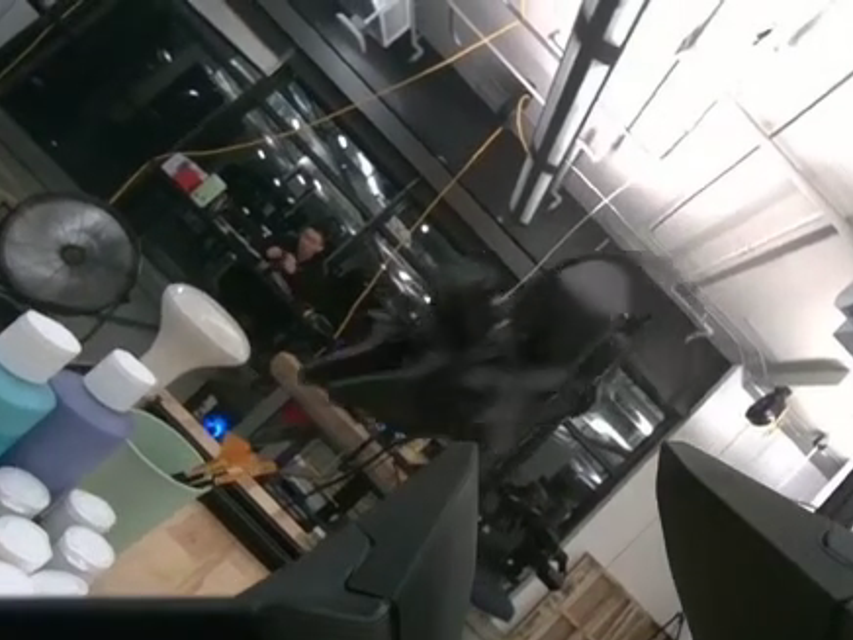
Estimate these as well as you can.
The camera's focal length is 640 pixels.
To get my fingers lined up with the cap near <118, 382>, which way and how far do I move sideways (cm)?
My estimate is 22.0 cm to the left.
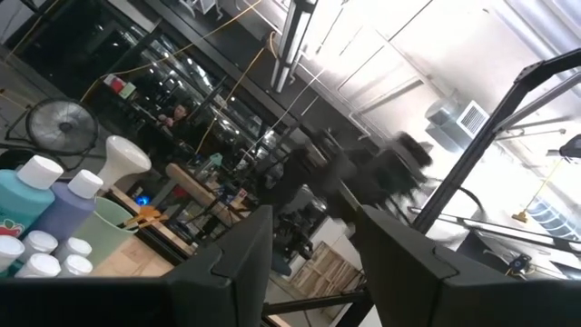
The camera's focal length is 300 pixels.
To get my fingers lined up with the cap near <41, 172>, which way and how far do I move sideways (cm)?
My estimate is 24.7 cm to the left.
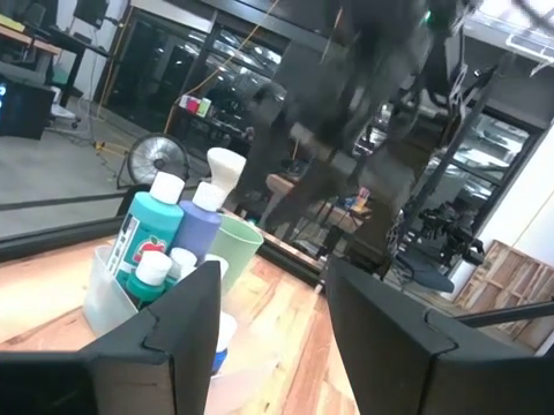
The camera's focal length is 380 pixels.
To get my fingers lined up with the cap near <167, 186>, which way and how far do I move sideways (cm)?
My estimate is 8.3 cm to the left.
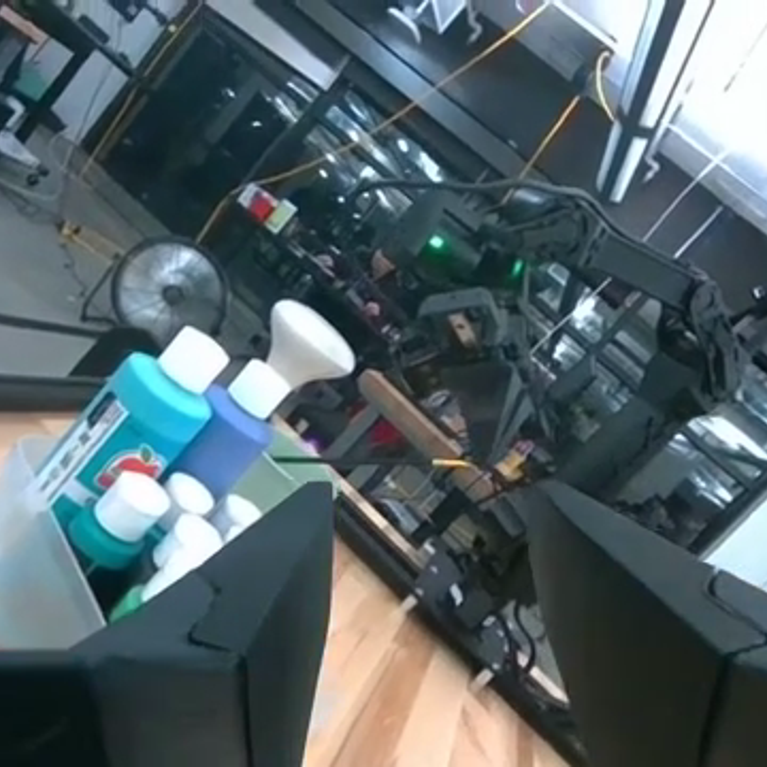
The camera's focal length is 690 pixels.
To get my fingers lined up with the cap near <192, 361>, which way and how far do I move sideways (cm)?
My estimate is 10.1 cm to the left.
